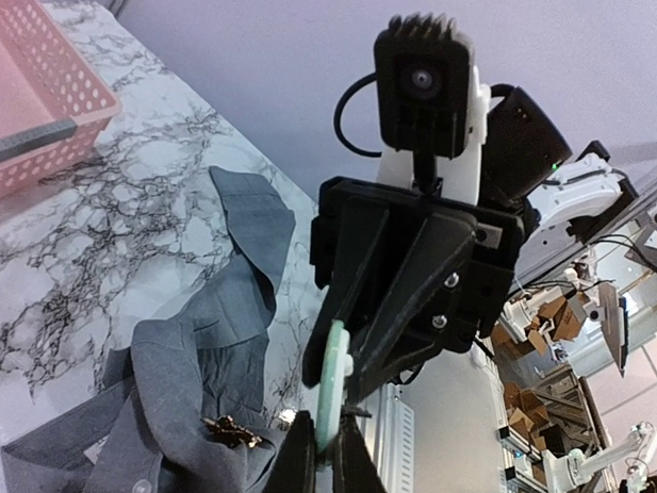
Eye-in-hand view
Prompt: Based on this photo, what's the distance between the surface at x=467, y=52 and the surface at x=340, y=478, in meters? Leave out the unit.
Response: 0.125

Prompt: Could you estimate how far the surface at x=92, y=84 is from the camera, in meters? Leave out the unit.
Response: 0.274

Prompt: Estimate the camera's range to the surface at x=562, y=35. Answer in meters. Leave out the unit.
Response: 0.465

